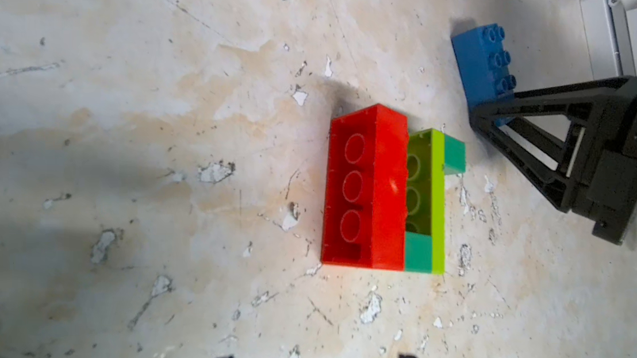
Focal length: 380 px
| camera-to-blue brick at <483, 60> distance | 25.8 centimetres |
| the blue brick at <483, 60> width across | 3.6 centimetres |
